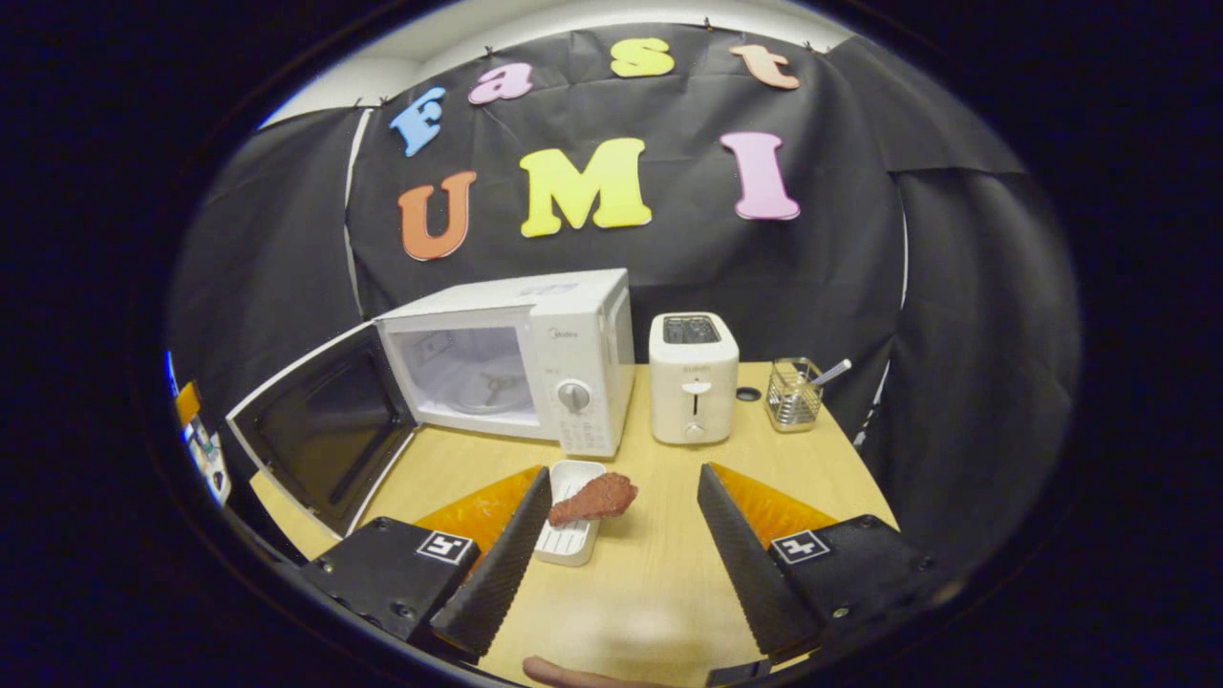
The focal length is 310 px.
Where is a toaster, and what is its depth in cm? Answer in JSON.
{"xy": [694, 350], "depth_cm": 41.3}
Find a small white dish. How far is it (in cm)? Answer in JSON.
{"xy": [567, 543], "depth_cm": 26.2}
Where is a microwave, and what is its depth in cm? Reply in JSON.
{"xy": [499, 359], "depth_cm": 71.5}
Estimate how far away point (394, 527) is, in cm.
6.3
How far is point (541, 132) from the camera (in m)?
0.639
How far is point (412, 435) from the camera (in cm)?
47.8
